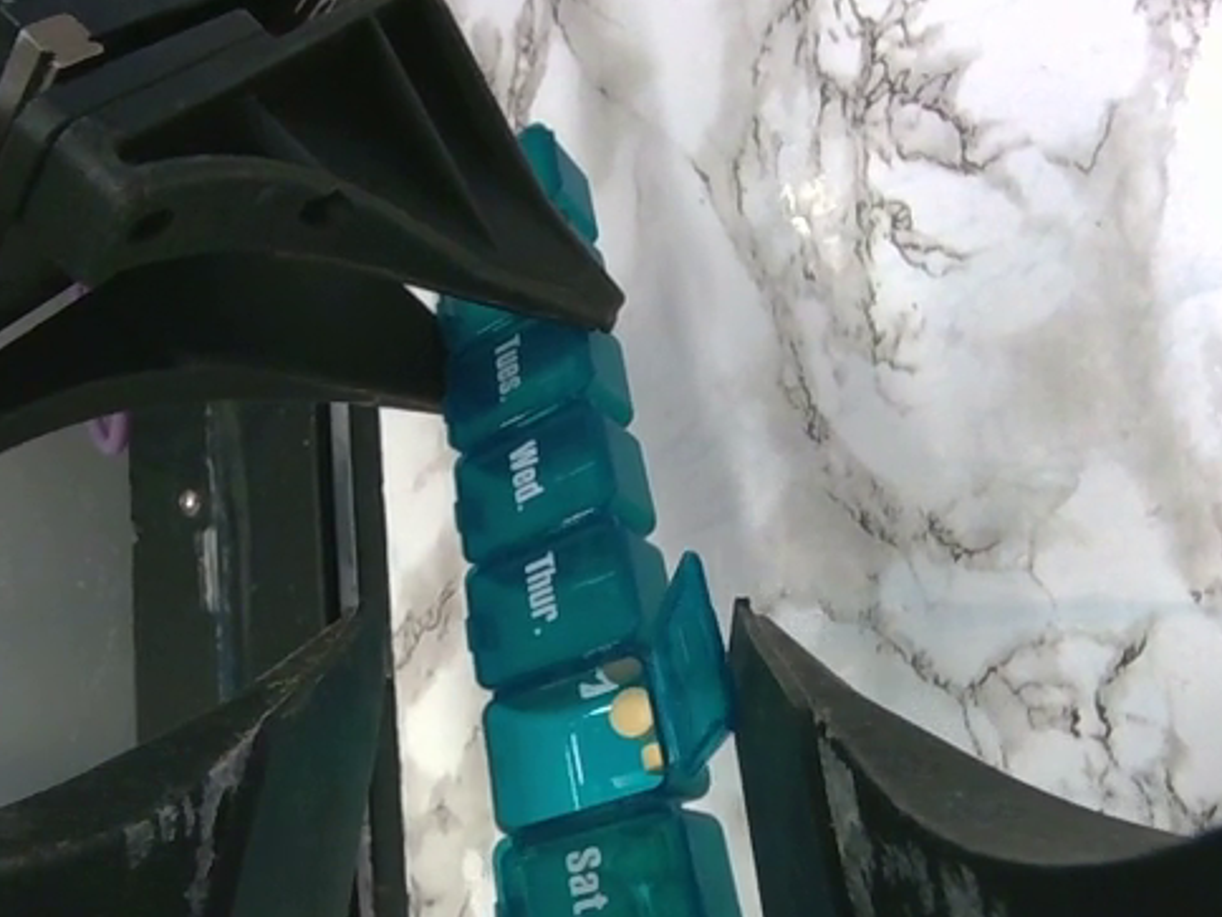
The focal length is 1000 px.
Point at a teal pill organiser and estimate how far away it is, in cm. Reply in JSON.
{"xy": [551, 476], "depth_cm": 20.9}
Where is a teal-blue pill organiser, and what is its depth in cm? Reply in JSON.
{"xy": [624, 728], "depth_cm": 18.0}
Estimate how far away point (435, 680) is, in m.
0.356
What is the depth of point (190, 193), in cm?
14.0
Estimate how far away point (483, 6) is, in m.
0.365
